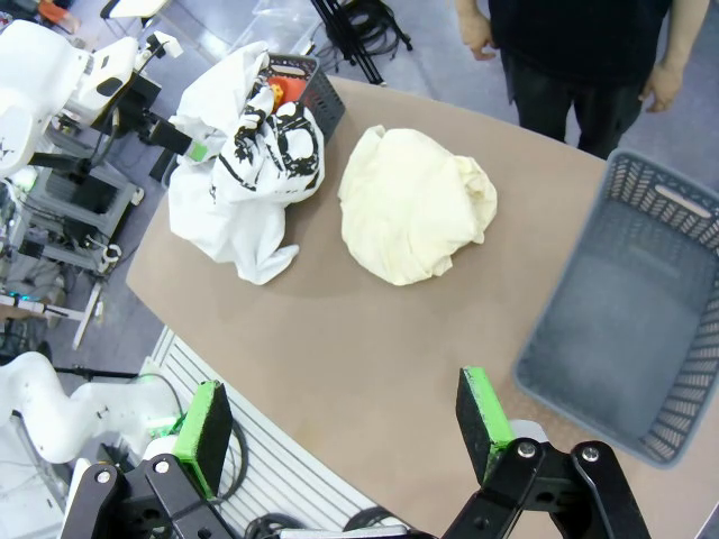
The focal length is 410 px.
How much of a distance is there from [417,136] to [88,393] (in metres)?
0.784

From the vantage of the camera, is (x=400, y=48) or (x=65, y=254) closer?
(x=400, y=48)

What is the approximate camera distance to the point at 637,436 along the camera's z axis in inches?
16.42

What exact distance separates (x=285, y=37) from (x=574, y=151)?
2.119 metres

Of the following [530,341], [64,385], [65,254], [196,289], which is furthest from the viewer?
[64,385]

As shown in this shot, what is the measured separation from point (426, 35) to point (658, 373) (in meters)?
1.852

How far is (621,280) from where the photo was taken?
46.6 cm

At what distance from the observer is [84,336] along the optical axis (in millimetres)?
2257

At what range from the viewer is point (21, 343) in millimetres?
2696

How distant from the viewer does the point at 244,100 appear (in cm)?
53.4

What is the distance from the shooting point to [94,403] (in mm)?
677

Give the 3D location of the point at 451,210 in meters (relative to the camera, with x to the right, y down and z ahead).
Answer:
(0.116, -0.088, 0.511)

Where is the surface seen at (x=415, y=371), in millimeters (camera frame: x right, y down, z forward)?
(76, 128, 558)

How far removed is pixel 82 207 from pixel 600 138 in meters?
2.683

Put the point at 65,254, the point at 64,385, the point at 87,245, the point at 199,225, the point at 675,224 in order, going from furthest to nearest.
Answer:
the point at 64,385 → the point at 87,245 → the point at 65,254 → the point at 199,225 → the point at 675,224

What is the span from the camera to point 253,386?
0.658 metres

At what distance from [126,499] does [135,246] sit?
8.121 ft

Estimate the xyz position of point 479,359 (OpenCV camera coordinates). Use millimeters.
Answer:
(159, 108, 526)

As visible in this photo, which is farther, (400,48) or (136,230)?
(136,230)

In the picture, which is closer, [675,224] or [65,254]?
[675,224]

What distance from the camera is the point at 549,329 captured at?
1.621 feet

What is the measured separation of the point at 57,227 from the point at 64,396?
6.786ft

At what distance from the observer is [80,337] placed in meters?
2.245
